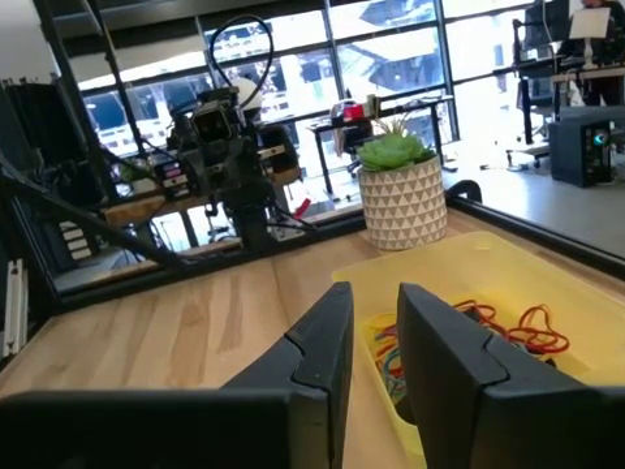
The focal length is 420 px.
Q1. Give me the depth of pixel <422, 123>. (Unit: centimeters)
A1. approximately 447.3cm

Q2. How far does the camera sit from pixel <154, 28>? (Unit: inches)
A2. approximately 161.0in

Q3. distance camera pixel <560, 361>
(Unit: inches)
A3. approximately 13.4in

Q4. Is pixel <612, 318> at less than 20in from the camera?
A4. yes

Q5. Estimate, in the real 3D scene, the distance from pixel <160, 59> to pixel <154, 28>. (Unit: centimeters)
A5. approximately 28.7cm

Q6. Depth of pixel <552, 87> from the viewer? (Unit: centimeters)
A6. approximately 375.9cm

